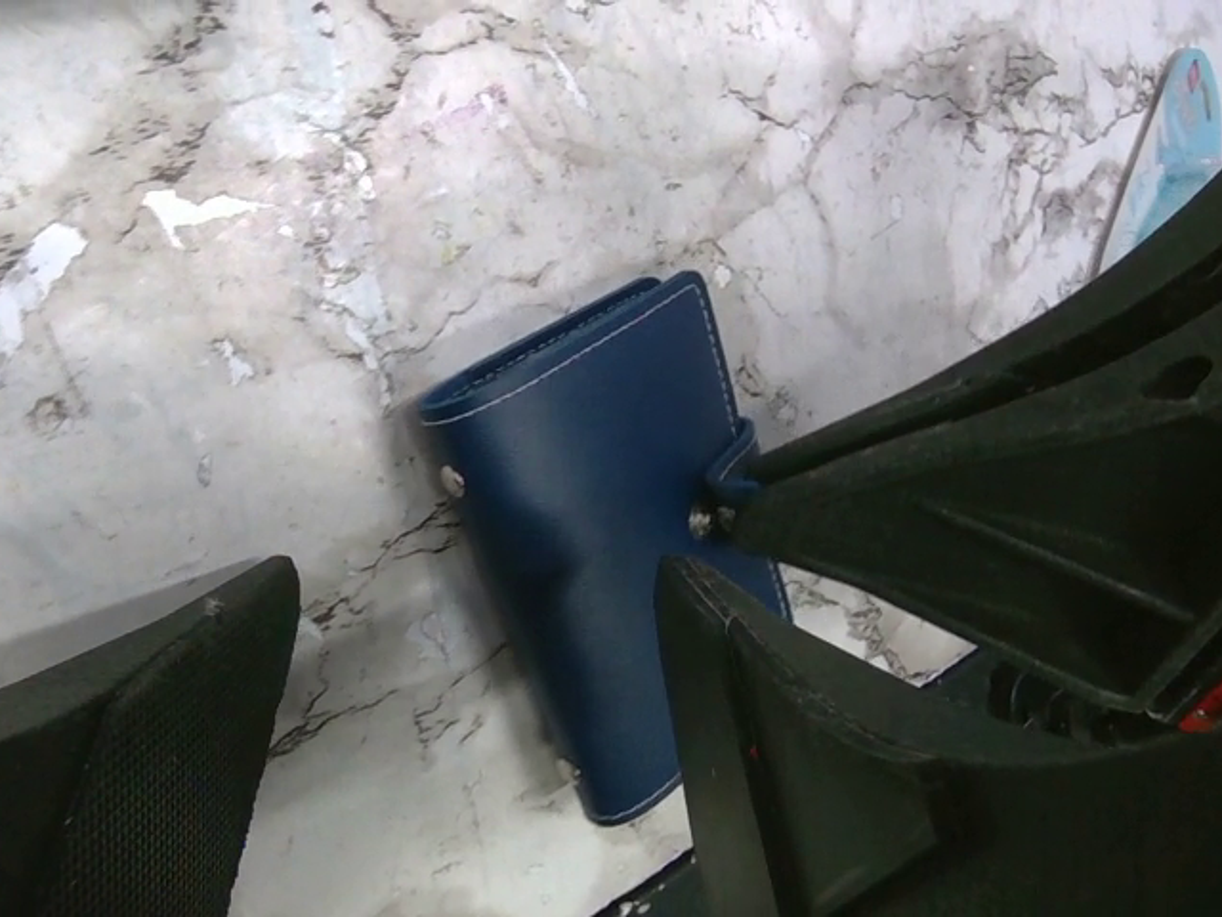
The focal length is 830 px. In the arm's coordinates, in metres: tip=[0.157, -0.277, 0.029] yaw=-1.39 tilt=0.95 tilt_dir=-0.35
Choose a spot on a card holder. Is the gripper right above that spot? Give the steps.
Card holder: at (592, 434)
Spot straight below the gripper: (412, 551)
Error right in the image ~ 0.029 m
Error up in the image ~ 0.023 m
Image right, in the arm's axes = (cos(yaw), sin(yaw)) = (cos(-1.39), sin(-1.39)) = (0.180, -0.984)
Image up, in the arm's axes = (-sin(yaw), cos(yaw)) = (0.984, 0.180)
Move = error right * image right + error up * image up = 0.029 * (0.180, -0.984) + 0.023 * (0.984, 0.180) = (0.028, -0.024) m
Target = tip + move = (0.157, -0.277) + (0.028, -0.024) = (0.185, -0.301) m
Length of the move = sqrt(0.028**2 + (-0.024)**2) = 0.037 m
Lined up (within 0.02 m)? 0.037 >= 0.02, so no
